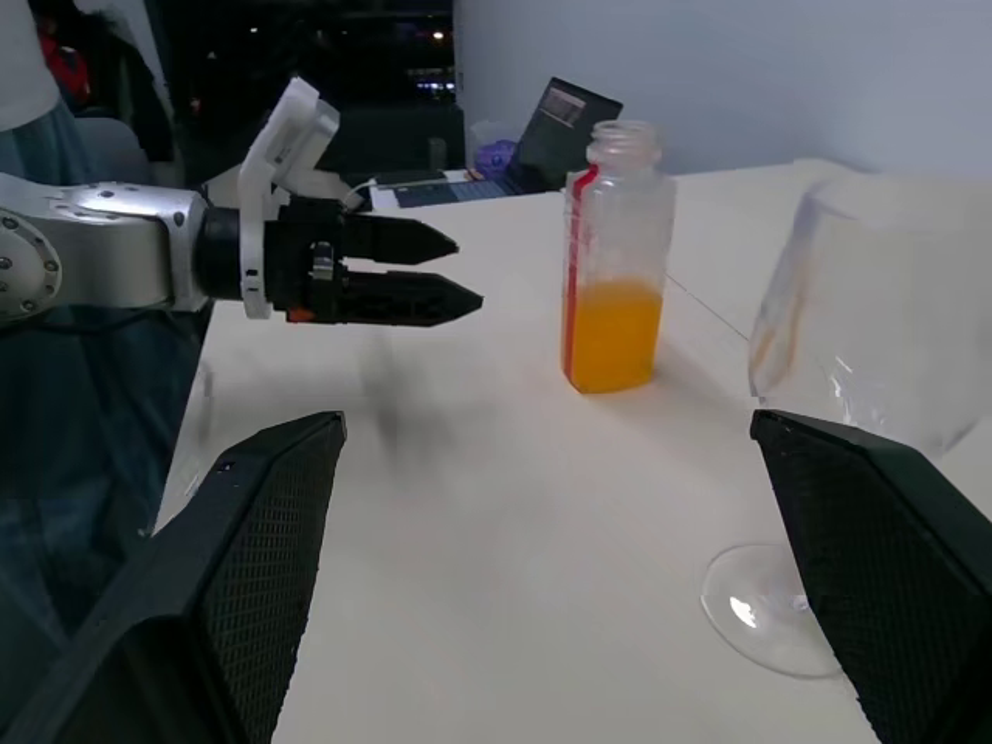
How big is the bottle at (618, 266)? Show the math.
True size ≈ 15.7 cm
Endpoints: (615, 390), (623, 121)
Size in pixels = sqrt((623 - 615)^2 + (390 - 121)^2) = 269 px
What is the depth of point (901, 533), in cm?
6.7
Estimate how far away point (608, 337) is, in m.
0.360
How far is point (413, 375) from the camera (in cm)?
39.4
